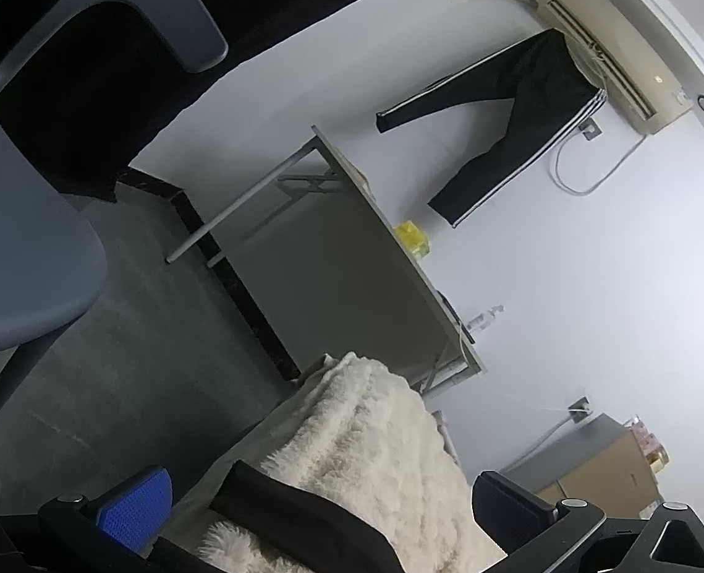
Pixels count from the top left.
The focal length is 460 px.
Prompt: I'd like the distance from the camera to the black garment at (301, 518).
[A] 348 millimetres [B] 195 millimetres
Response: A

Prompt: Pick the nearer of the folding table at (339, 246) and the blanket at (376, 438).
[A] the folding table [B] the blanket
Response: B

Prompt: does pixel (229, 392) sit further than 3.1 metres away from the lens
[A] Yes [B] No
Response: B

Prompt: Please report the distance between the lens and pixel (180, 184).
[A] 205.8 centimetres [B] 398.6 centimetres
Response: A

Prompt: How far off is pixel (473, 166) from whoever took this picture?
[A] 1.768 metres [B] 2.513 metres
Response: A

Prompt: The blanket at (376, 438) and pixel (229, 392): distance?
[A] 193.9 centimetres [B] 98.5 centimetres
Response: B

